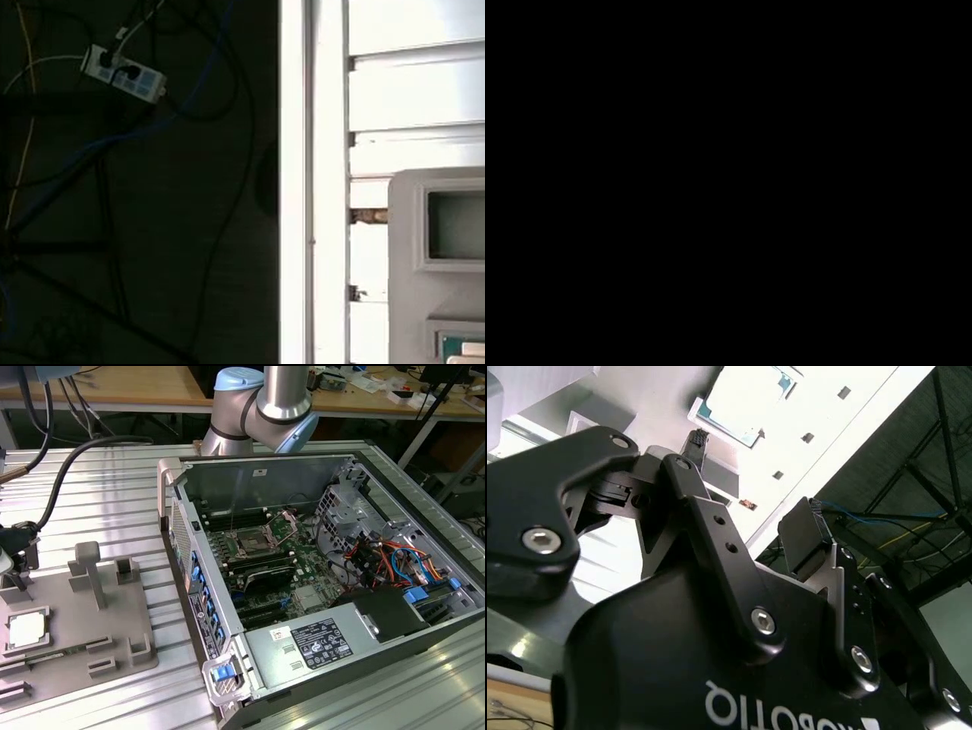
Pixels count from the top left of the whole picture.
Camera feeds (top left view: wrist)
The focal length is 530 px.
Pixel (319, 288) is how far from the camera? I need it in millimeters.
approx. 254 mm
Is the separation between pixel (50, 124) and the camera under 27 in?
nope
